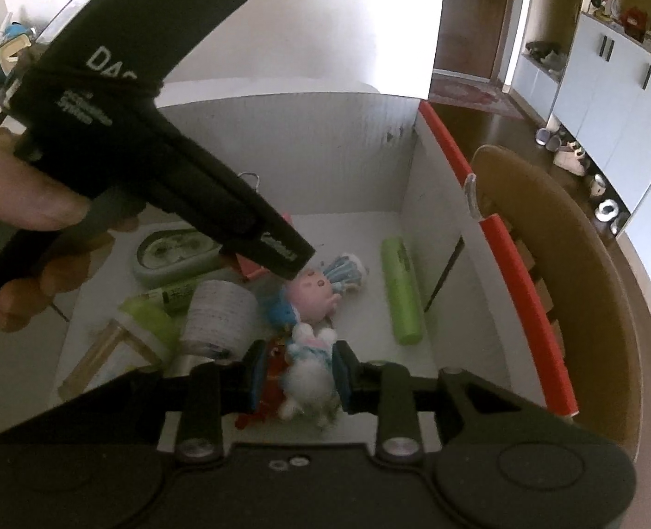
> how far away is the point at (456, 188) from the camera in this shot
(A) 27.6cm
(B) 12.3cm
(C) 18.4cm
C
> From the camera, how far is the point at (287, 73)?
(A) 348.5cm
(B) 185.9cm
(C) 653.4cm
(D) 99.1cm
D
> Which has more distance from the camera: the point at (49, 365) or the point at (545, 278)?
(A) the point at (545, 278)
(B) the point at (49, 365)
A
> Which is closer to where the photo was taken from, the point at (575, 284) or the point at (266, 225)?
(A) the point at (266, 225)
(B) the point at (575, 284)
A
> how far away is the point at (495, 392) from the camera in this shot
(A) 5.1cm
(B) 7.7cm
B
